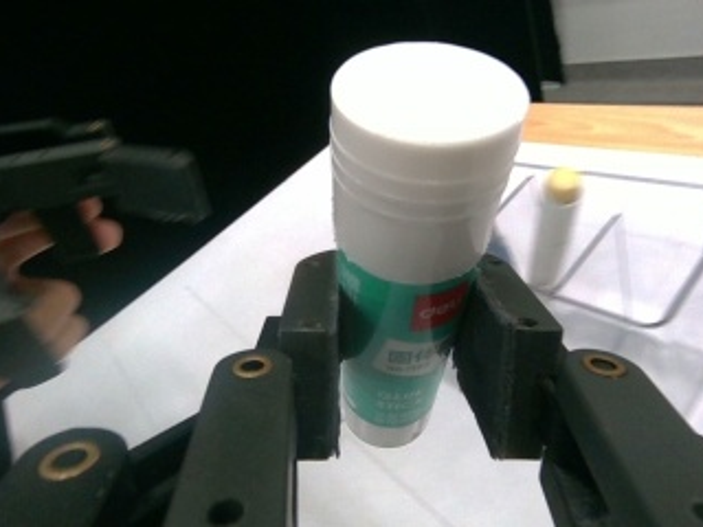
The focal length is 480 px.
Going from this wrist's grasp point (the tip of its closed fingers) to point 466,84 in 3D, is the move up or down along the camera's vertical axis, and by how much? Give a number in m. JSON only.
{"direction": "up", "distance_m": 0.034}

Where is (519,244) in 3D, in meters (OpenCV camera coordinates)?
(0.086, -0.010, 0.242)

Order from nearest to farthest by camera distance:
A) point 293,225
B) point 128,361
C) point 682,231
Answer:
point 682,231
point 128,361
point 293,225

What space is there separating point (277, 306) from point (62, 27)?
0.707 metres

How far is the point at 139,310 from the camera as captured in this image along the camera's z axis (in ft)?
1.642

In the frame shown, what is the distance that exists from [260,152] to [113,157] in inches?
37.64

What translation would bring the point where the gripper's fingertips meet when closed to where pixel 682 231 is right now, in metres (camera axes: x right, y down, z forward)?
(0.127, -0.022, 0.082)

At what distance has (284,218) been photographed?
523 millimetres

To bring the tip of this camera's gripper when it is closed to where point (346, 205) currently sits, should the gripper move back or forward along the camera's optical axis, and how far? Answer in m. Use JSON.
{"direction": "back", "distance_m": 0.038}

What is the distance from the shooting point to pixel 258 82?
1059 mm

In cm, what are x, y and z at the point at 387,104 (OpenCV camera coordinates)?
(0.5, -2.2, 6.4)

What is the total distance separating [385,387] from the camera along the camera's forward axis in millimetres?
99

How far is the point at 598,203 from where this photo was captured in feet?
0.709

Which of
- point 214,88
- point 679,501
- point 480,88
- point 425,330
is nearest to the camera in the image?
point 679,501

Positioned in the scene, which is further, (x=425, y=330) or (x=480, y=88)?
(x=425, y=330)

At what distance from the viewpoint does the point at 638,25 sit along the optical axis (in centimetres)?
155.4

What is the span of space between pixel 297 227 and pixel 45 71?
1.986 ft

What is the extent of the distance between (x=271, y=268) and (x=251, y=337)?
8.6cm

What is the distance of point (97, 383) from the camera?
1.416ft

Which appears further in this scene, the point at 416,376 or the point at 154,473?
the point at 416,376

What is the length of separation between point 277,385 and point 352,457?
0.742 feet

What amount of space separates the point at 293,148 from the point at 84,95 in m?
0.460

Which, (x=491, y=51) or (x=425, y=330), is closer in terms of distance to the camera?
(x=425, y=330)

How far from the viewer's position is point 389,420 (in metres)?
0.110

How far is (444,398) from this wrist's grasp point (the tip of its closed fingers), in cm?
18.1

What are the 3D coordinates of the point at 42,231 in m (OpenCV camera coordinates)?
(-0.136, -0.014, 0.210)

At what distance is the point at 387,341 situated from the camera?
0.090 metres
